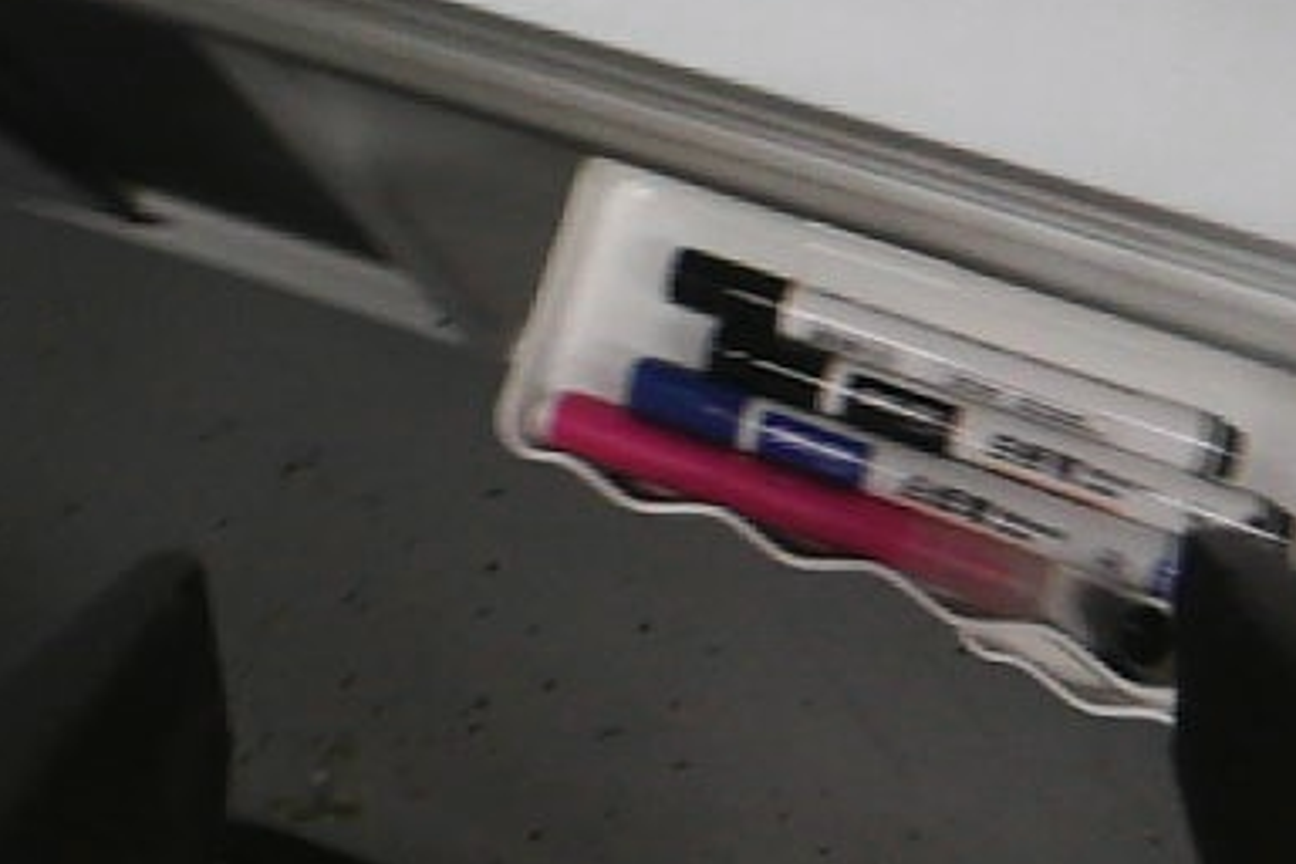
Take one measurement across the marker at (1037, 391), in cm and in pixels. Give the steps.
True size ≈ 14.4 cm
Edge pixels: (672, 275), (1238, 456)
Size in pixels = √((1238 - 672)² + (456 - 275)²) = 594 px
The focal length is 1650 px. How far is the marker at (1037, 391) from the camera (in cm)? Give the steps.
Depth = focal length · true size / size in pixels = 1650 · 14.4 / 594 = 40.0 cm
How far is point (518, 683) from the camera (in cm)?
106.6
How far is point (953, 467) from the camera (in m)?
0.401
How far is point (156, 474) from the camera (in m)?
1.146
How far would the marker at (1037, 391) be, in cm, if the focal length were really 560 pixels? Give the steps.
Depth = focal length · true size / size in pixels = 560 · 14.4 / 594 = 13.6 cm
